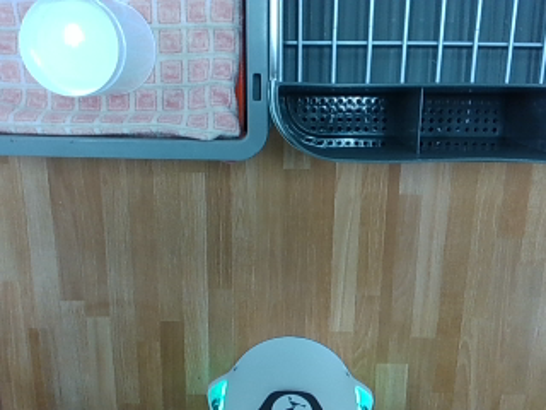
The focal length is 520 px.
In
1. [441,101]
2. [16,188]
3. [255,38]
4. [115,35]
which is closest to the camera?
[115,35]

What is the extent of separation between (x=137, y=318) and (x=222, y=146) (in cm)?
27.0

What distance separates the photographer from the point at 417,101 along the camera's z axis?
0.380 m

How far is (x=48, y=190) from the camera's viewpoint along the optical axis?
1.785 ft

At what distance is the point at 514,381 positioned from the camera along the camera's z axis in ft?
1.970

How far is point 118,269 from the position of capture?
566 mm

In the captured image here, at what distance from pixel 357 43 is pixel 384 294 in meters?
0.268

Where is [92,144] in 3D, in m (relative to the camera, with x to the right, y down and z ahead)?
(-0.147, -0.047, 0.410)

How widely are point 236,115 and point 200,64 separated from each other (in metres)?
0.049

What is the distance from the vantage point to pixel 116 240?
55.7cm

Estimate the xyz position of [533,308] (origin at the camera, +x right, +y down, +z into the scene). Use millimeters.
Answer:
(274, 114, 573)

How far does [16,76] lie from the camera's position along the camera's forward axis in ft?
1.395

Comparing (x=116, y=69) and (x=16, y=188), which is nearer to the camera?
(x=116, y=69)

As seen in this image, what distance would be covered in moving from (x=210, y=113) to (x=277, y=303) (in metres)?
0.248

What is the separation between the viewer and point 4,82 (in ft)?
1.402

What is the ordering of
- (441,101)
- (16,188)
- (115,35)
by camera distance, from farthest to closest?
(16,188) → (441,101) → (115,35)

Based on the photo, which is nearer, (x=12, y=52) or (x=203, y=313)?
(x=12, y=52)

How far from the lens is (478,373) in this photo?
59.7 centimetres

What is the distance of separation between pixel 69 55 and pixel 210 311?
325 mm

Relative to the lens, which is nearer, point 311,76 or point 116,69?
point 116,69

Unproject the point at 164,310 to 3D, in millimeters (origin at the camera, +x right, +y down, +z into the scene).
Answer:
(-130, 117, 579)

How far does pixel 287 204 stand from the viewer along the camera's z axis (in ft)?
1.782

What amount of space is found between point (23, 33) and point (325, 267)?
1.171 feet
